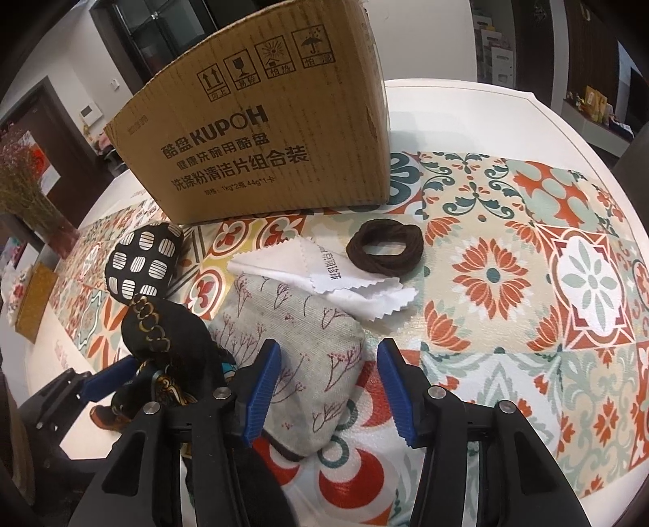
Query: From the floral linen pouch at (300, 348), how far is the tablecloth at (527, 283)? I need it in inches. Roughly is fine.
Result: 6
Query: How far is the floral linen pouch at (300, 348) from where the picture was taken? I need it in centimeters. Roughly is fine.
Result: 12
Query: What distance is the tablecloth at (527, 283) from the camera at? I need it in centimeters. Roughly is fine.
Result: 12
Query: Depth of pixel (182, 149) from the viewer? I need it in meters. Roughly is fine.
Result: 0.15
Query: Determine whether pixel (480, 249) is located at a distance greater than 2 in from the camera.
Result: yes
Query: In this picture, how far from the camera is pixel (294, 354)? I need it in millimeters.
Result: 117
